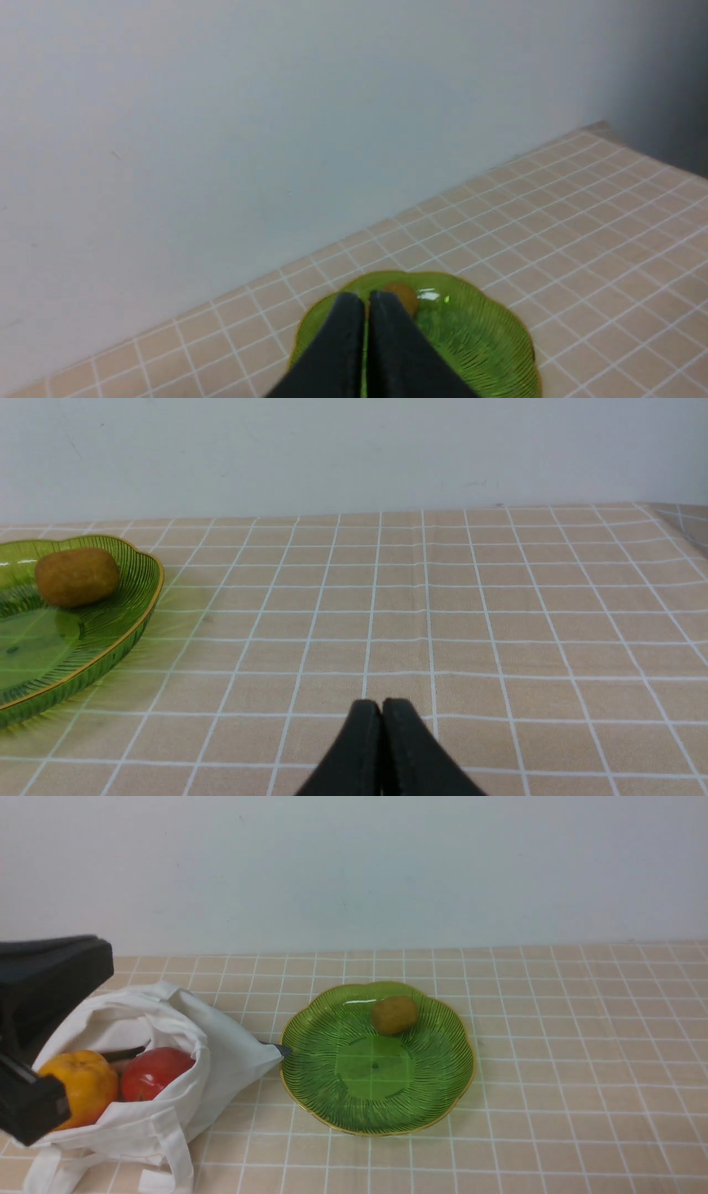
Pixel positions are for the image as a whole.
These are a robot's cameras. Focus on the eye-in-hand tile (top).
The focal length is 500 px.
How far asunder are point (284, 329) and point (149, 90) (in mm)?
299

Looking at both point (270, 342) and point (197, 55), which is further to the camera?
point (270, 342)

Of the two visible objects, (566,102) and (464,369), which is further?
(566,102)

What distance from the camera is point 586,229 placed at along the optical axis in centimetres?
71.6

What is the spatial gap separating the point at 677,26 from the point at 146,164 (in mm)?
1006

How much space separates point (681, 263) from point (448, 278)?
12.44 inches

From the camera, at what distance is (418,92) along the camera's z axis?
0.655 metres

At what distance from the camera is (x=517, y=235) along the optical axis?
28.09 inches

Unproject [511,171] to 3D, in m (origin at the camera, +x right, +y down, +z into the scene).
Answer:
(0.267, -0.059, 0.862)

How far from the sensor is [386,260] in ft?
2.228

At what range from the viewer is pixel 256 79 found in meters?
0.510

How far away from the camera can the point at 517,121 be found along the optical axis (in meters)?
0.821

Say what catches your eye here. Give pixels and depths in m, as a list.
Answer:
- plate (475,343): 0.539 m

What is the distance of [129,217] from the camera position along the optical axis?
0.508 meters

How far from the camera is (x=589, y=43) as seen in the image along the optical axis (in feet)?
2.705

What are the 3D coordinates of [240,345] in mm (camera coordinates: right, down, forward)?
(-130, 159, 566)

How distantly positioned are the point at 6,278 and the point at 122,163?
150mm
